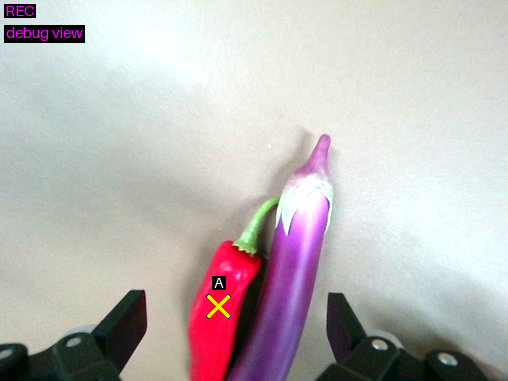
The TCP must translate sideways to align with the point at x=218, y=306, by 16 mm left.
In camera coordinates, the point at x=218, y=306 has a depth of 210 mm.
